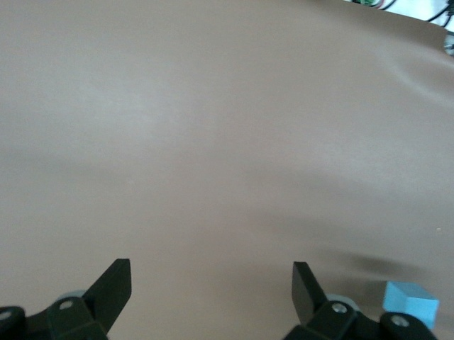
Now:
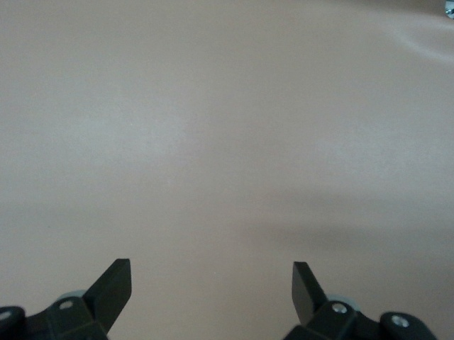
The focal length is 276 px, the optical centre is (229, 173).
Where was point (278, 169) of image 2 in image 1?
[244, 186]
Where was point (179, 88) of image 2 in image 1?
[152, 86]
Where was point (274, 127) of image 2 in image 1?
[247, 141]
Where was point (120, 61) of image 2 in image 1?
[92, 47]
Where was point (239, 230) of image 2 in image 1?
[195, 242]
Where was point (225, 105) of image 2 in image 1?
[198, 111]
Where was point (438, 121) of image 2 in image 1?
[417, 160]
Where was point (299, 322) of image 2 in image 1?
on the gripper
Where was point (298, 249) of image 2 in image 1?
[253, 269]
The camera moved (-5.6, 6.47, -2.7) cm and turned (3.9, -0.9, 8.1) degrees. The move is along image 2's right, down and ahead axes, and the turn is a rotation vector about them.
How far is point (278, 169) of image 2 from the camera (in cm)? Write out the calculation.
In image 1: (244, 186)
Lens distortion: small
Corrected for the turn = (244, 186) rotated by (-3.9, 0.9, -8.1) degrees = (251, 202)
Shift in y = 202 − 169 = 33 px
Pixels from centre = 202 − 173 = 29 px
Depth = (focal length × move down − pixels from centre × move ahead) / shift = (276 × 6.47 − 29 × (-2.7)) / 33 = (1785.72 − (-78.3)) / 33 = 1864.02 / 33 = 56.5 cm
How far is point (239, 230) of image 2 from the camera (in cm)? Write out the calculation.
In image 1: (195, 242)
Lens distortion: small
Corrected for the turn = (195, 242) rotated by (-3.9, 0.9, -8.1) degrees = (210, 266)
Shift in y = 266 − 230 = 36 px
Pixels from centre = 266 − 173 = 93 px
Depth = (focal length × move down − pixels from centre × move ahead) / shift = (276 × 6.47 − 93 × (-2.7)) / 36 = (1785.72 − (-251.1)) / 36 = 2036.82 / 36 = 56.6 cm
